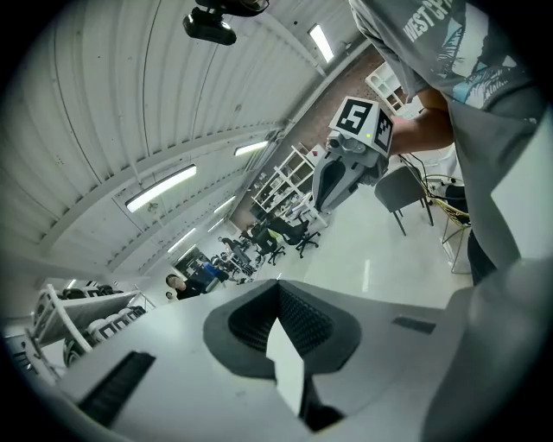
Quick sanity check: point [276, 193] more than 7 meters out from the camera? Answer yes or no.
No.
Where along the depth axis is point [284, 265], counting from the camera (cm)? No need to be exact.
Point [284, 265] sits about 301 centimeters away.
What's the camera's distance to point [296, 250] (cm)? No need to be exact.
I'd estimate 314 centimeters.
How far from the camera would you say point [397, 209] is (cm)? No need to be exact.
101 centimeters, roughly.
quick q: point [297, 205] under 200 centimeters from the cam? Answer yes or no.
No.
